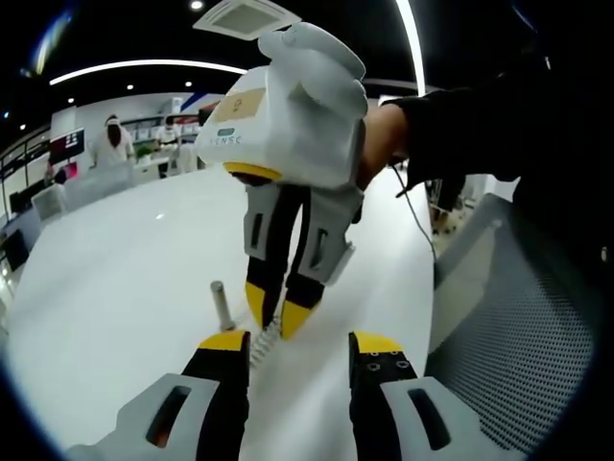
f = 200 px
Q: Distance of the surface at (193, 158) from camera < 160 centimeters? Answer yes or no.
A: No.
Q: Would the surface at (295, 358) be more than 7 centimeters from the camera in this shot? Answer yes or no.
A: Yes.
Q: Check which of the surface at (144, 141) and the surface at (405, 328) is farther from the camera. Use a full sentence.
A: From the camera's viewpoint, the farther of the surface at (144, 141) and the surface at (405, 328) is the surface at (144, 141).
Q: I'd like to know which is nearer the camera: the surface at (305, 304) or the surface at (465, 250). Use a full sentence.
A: Comparing the surface at (305, 304) and the surface at (465, 250), the smaller distance from the camera belongs to the surface at (305, 304).
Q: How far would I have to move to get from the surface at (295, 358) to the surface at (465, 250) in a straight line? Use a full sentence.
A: The estimated distance from the surface at (465, 250) to the surface at (295, 358) is 31.3 centimeters.
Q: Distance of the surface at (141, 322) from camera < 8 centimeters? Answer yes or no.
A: No.
